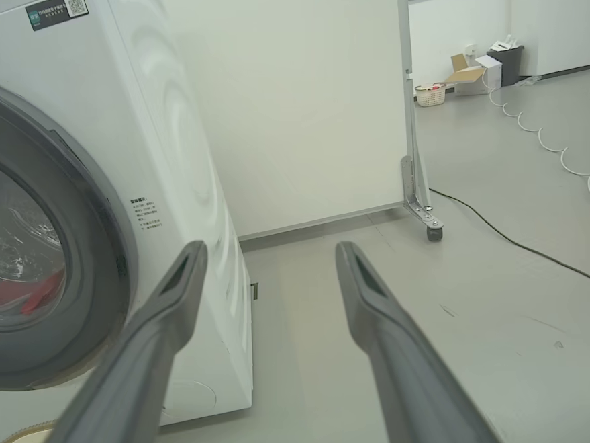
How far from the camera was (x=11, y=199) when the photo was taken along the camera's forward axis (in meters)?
0.41

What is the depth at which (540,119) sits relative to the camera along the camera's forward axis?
1644 millimetres

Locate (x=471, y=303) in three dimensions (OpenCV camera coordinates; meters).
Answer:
(0.357, 0.167, 0.718)

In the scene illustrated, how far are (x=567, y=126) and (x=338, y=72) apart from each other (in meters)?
1.20

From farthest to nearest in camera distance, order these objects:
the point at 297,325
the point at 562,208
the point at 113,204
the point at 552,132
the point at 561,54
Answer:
the point at 561,54 → the point at 552,132 → the point at 562,208 → the point at 297,325 → the point at 113,204

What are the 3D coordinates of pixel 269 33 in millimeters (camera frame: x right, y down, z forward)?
(-64, -466, 819)

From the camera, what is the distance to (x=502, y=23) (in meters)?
2.47

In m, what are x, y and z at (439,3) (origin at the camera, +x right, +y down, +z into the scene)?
(1.000, -1.515, 2.385)

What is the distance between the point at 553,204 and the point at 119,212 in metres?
1.10

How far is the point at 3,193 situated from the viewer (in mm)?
403

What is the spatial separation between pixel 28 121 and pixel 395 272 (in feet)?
2.59

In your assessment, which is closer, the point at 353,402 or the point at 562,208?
the point at 353,402

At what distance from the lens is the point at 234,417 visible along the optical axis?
0.57 meters

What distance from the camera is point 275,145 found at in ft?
3.07

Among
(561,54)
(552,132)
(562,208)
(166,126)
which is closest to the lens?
(166,126)

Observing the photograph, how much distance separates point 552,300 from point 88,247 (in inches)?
31.71

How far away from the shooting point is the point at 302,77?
0.88 metres

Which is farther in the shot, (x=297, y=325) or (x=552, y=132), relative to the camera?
(x=552, y=132)

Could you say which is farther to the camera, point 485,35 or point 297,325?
point 485,35

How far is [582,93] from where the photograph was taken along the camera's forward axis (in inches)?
73.77

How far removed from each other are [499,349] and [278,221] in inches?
24.63

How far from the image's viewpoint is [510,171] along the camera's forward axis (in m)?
1.23

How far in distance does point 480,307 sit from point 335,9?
753 millimetres
